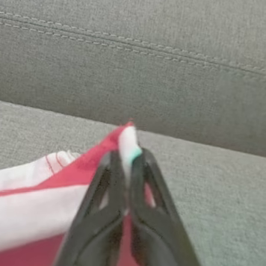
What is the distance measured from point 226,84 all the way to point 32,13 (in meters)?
0.167

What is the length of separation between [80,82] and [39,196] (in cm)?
17.3

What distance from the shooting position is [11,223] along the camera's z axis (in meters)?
0.139

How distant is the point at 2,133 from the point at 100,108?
135mm

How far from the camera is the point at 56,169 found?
0.521ft

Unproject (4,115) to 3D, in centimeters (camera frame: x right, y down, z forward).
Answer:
(-6.9, -0.9, 19.7)

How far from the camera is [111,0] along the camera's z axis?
0.985 feet

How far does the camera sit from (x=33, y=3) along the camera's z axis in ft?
0.960

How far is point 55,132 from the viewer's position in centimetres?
19.6

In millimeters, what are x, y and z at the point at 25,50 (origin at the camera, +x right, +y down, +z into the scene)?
(-88, -67, 296)

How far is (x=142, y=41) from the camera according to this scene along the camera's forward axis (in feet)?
0.971

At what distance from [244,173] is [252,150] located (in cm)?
13.3

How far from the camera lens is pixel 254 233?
168mm

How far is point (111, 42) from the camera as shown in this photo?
0.966ft

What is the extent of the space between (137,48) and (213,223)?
0.563ft

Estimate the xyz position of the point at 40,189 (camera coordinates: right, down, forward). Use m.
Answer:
(-0.038, 0.023, 0.148)

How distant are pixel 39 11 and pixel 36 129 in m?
0.139

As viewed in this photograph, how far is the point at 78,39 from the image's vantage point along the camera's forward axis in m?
0.293
